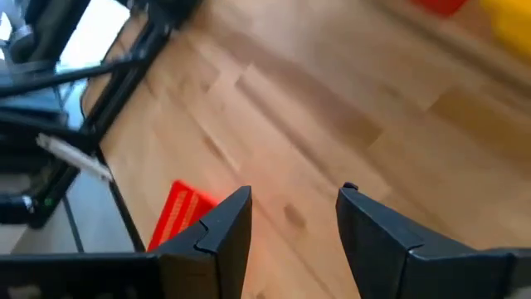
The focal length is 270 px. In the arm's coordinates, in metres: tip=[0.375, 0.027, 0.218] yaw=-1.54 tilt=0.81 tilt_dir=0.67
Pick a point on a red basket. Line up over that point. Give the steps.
Red basket: pixel (188, 203)
Spot straight below the gripper: (390, 213)
Error right in the picture ≈ -0.253 m
Error up in the picture ≈ 0.016 m
Picture right, in the arm's axes = (cos(yaw), sin(yaw)) = (cos(-1.54), sin(-1.54)) = (0.031, -1.000)
Picture up, in the arm's axes = (-sin(yaw), cos(yaw)) = (1.000, 0.031)
Move = error right · picture right + error up · picture up = -0.253 · (0.031, -1.000) + 0.016 · (1.000, 0.031) = (0.008, 0.253) m
Goal = tip + move = (0.375, 0.027) + (0.008, 0.253) = (0.383, 0.280) m
Distance to move = √(0.008² + 0.253²) = 0.253 m
Lined up before the move (within 0.02 m)? 0.253 ≥ 0.02, so no
